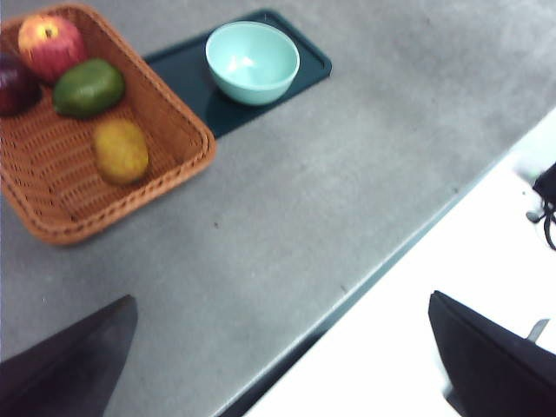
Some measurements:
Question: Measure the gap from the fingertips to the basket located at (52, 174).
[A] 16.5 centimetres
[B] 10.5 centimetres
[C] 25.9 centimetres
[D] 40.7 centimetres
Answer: [D]

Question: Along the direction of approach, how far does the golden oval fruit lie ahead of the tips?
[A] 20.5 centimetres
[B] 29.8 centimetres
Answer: [B]

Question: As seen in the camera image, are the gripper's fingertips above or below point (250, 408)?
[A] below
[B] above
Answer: [B]

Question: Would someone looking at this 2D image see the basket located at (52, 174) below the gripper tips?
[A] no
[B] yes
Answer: [A]

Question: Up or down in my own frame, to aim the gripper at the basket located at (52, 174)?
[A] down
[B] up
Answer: [A]

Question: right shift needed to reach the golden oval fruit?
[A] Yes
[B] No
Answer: [B]

